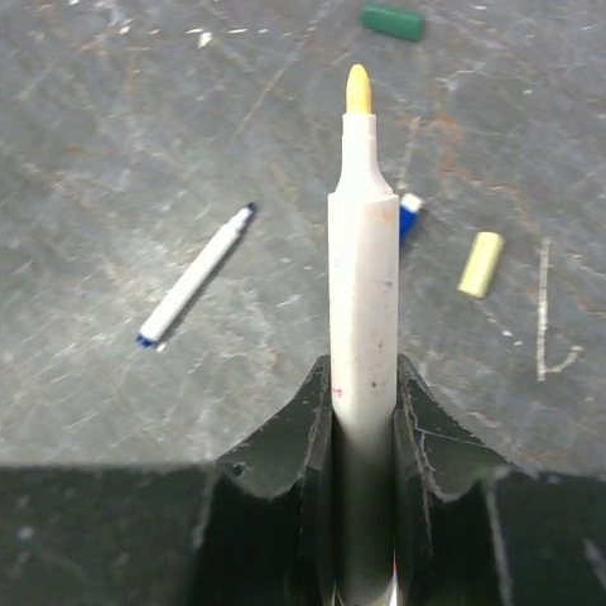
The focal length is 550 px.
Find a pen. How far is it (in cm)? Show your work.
Pixel: (172, 303)
Endpoints: (140, 345), (250, 203)
Size in the image = √((250 - 140)² + (345 - 203)²) = 180 px
Real size ≈ 8.7 cm
Depth = focal length × real size / size in the image = 550 × 8.7 / 180 = 26.6 cm
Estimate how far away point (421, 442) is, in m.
0.087
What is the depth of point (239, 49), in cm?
27.8
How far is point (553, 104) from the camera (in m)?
0.273
